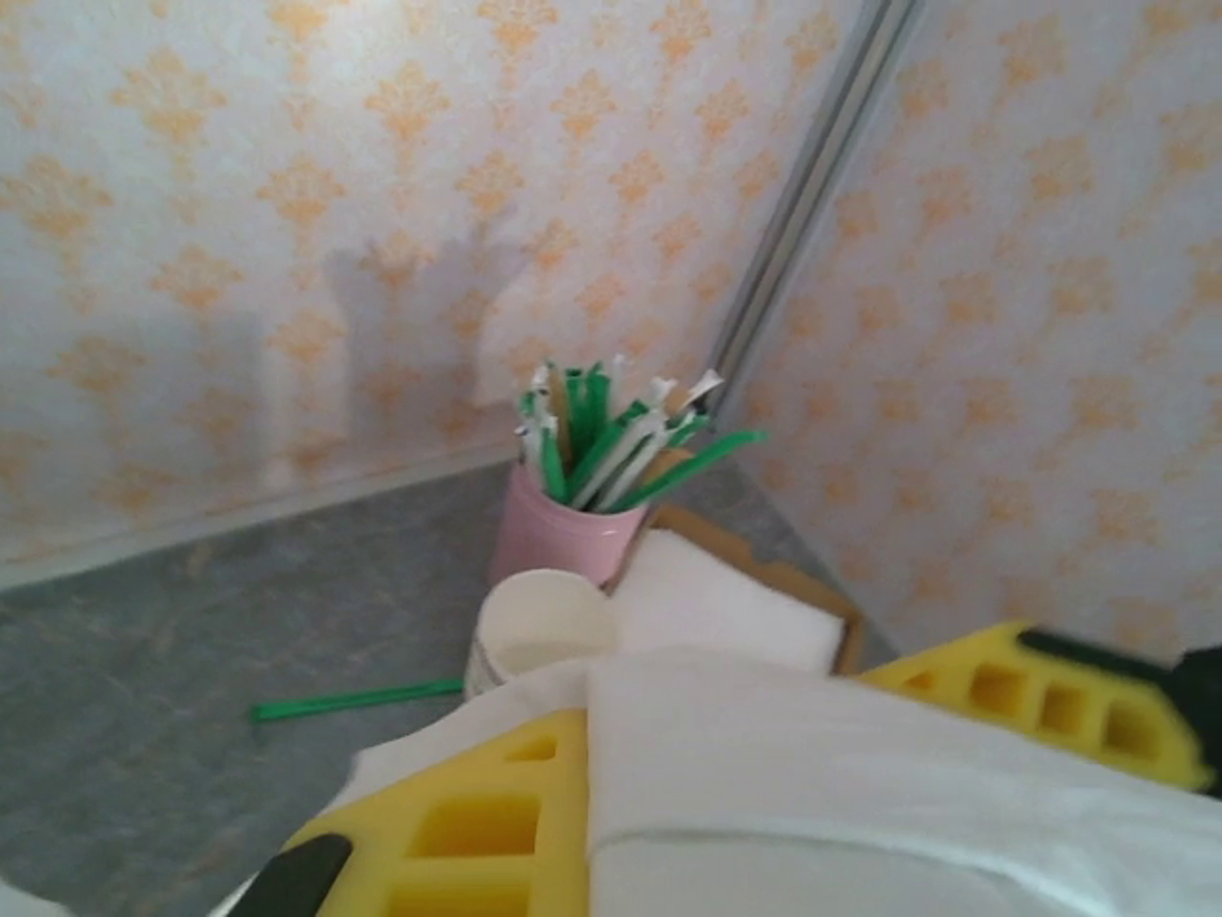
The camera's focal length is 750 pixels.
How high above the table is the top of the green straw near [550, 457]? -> 8.0 inches
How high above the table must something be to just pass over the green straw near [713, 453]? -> 9.5 inches
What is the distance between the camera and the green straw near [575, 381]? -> 22.7 inches
